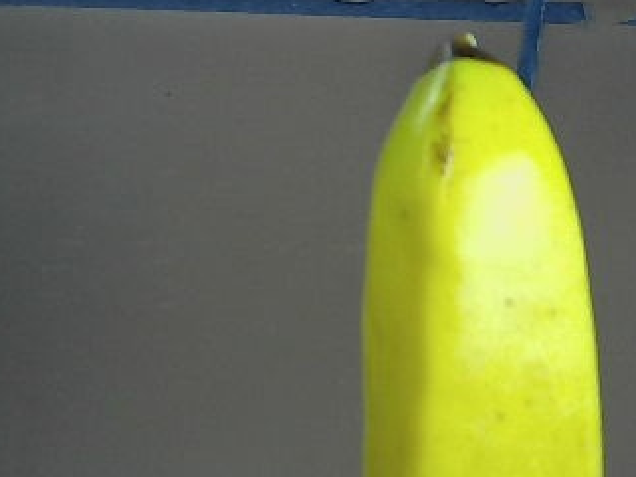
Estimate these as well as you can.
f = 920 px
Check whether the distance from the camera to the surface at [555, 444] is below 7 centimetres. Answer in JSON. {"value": false}
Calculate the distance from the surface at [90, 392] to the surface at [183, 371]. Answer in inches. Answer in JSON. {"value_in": 2.7}
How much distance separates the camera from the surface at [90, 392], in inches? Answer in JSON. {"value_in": 21.1}
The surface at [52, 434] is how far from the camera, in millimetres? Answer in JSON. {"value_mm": 548}
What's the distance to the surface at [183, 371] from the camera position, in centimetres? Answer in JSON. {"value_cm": 50.1}
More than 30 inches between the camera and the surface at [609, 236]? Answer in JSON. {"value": false}
